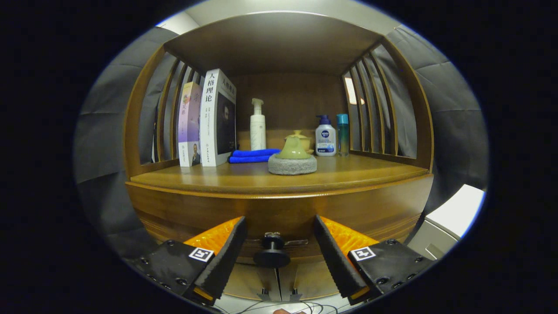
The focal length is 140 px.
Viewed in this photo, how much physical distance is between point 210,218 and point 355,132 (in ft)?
1.601

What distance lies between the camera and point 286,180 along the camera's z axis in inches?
6.71

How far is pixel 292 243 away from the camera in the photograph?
0.149 meters

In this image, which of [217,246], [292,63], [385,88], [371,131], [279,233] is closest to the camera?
[217,246]

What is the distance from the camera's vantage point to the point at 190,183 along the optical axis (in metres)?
0.152

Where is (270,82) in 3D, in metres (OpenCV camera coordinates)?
(-0.047, -0.344, 0.451)

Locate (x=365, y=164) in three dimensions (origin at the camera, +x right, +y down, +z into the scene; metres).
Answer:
(0.166, 0.004, 0.251)

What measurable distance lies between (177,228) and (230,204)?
0.385 feet

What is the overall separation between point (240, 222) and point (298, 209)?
0.208 feet

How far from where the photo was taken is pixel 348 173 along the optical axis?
0.627 ft

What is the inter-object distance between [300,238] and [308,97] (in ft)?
1.621

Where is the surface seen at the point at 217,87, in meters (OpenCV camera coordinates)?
(-0.148, -0.196, 0.257)

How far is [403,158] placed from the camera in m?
0.223

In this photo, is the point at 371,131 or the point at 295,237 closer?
the point at 295,237

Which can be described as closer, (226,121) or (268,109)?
(226,121)

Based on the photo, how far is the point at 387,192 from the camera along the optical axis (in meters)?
0.144

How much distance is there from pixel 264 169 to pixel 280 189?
0.097m

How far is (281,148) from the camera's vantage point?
18.90 inches

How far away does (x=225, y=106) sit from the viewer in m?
0.322

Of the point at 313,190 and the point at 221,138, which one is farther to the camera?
the point at 221,138

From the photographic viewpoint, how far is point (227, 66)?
1.156ft

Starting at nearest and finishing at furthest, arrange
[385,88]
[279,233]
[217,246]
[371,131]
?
[217,246]
[279,233]
[385,88]
[371,131]

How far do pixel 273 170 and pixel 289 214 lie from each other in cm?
8.2
